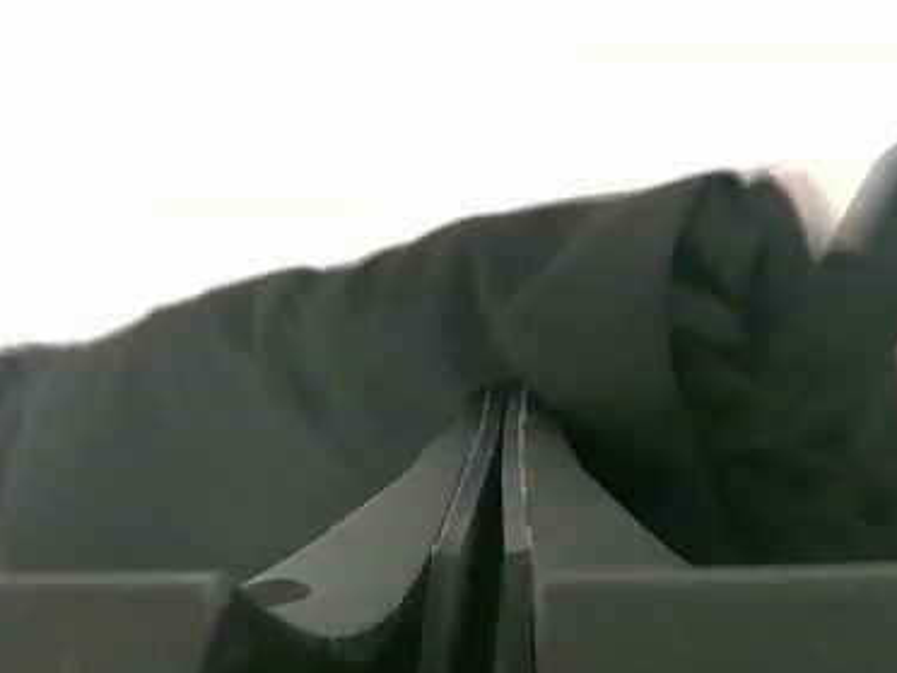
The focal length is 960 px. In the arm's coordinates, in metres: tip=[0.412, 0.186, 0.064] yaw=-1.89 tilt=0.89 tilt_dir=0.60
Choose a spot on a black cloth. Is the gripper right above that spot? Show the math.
Black cloth: at (712, 360)
Spot straight below the gripper: (646, 337)
Gap right in the picture ≈ 0.027 m
Gap up in the picture ≈ 0.011 m, ignoring height (the point only appears below the landing spot because of the viewpoint)
Picture right, in the arm's axes = (cos(yaw), sin(yaw)) = (cos(-1.89), sin(-1.89)) = (-0.314, -0.949)
Picture up, in the arm's axes = (-sin(yaw), cos(yaw)) = (0.949, -0.314)
Move = gap right · picture right + gap up · picture up = 0.027 · (-0.314, -0.949) + 0.011 · (0.949, -0.314) = (0.002, -0.029) m
Goal = tip + move = (0.412, 0.186) + (0.002, -0.029) = (0.414, 0.157) m
Distance to move = √(0.002² + (-0.029)²) = 0.029 m
Lined up (within 0.02 m)? 0.029 ≥ 0.02, so no
